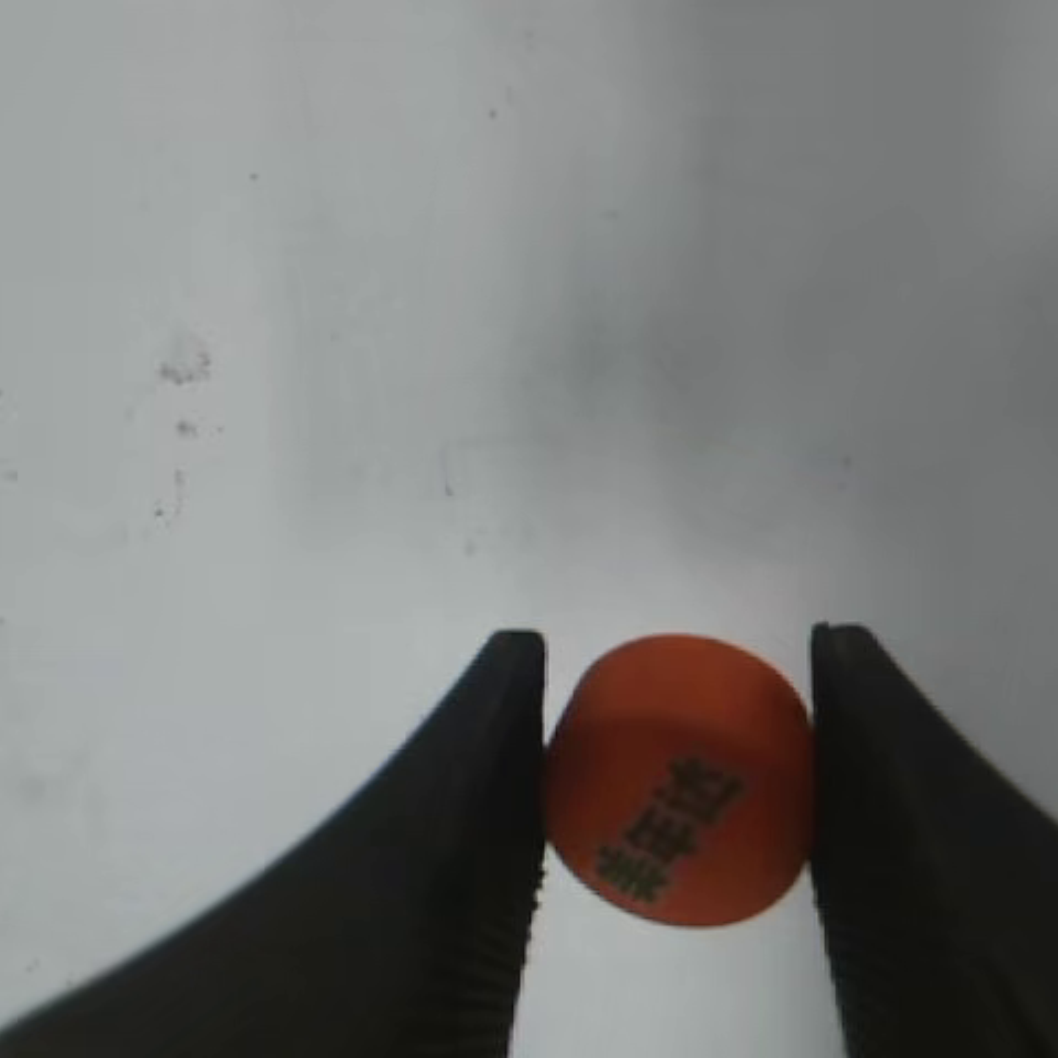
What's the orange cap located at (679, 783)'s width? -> 2.6 cm
